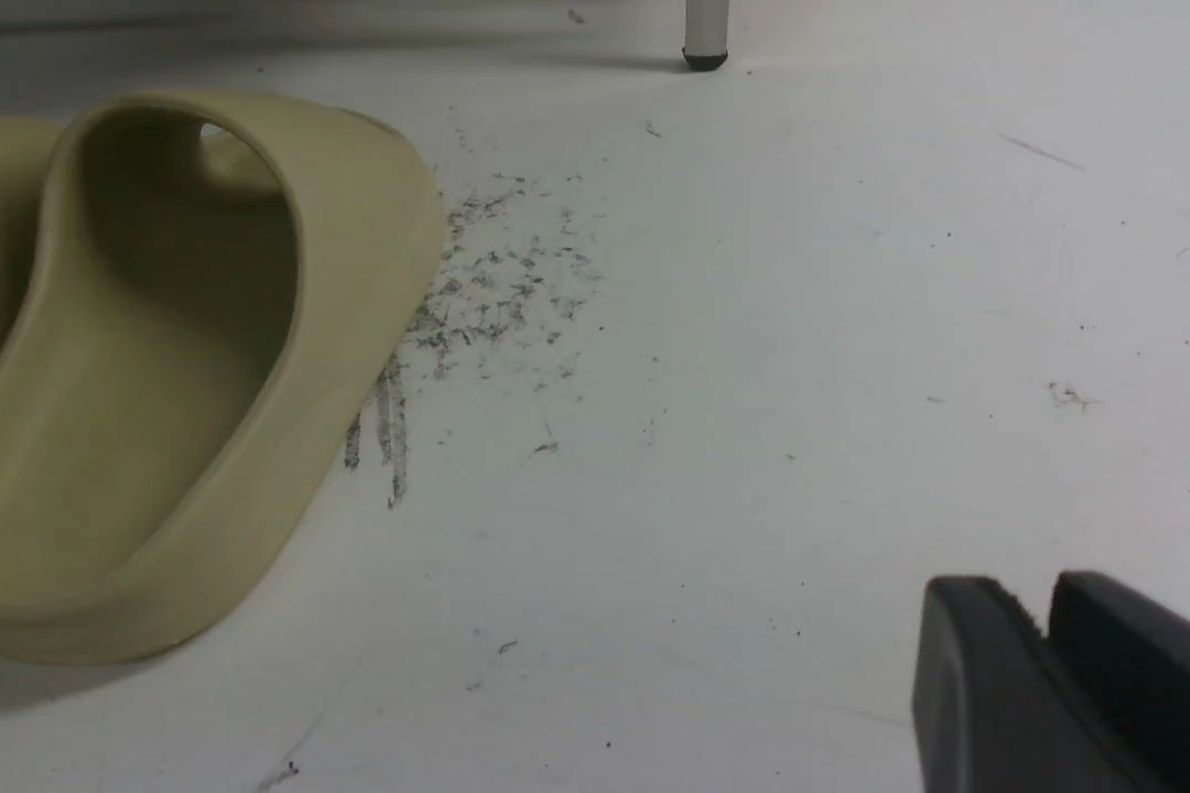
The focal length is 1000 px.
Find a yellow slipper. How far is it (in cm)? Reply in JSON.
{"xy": [226, 293], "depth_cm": 35.2}
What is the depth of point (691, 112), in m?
0.453
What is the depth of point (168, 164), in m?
0.350
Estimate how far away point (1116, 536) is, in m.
0.268
